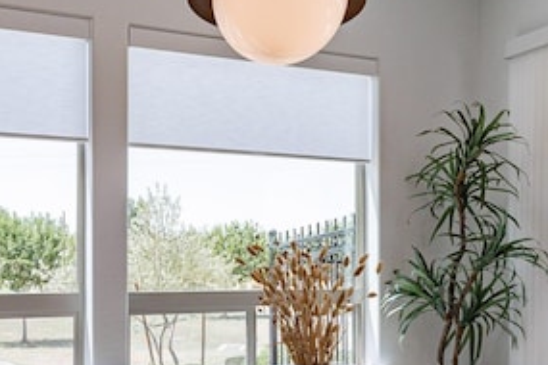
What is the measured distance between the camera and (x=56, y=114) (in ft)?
9.82

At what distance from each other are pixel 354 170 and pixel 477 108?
2.91 ft

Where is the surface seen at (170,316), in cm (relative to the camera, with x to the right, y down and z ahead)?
(-51, 65, 324)

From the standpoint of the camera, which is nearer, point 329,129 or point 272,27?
point 272,27

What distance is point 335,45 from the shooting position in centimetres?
379

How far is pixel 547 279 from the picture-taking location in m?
3.79

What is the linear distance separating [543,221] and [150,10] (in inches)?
91.1

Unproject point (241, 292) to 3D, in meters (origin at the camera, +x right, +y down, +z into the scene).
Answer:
(-0.17, 0.56, 3.43)

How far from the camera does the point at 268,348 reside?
3.49 m

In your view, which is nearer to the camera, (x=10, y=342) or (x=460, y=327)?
(x=10, y=342)

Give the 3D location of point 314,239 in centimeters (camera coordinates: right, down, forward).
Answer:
(21, 31, 374)

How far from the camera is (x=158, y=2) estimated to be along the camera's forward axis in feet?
10.8

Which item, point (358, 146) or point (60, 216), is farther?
point (358, 146)

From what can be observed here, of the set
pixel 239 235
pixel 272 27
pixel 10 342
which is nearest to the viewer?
pixel 272 27

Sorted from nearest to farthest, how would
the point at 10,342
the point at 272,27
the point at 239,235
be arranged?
the point at 272,27 < the point at 10,342 < the point at 239,235

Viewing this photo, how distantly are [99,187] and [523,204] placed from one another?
233 centimetres

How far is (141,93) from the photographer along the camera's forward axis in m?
3.21

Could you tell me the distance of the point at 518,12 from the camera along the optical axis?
13.5 feet

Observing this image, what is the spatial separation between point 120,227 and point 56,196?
32 cm

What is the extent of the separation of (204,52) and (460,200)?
4.92 feet

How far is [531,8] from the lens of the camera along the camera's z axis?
403 cm

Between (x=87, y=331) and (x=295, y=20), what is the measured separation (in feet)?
6.17

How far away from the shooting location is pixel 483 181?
369 cm
